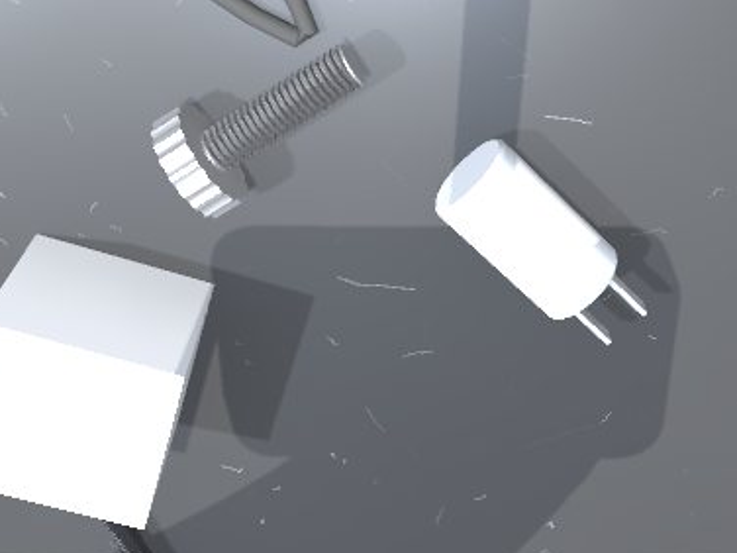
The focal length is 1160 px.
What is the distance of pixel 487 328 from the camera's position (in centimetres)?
33.5

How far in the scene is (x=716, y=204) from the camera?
315 millimetres

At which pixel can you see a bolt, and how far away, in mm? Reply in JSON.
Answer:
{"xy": [222, 146], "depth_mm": 292}

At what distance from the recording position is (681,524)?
0.365 m

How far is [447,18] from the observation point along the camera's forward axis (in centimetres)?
29.4

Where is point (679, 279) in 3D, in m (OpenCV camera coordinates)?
(0.088, 0.001, 0.325)

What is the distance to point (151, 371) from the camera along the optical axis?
28.5 cm

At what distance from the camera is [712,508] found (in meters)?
0.362

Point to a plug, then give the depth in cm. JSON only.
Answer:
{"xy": [530, 234], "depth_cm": 29.3}

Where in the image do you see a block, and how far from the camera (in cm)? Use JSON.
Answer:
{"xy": [81, 381], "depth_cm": 28.7}

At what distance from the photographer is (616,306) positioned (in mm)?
330

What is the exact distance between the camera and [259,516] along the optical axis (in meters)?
0.369
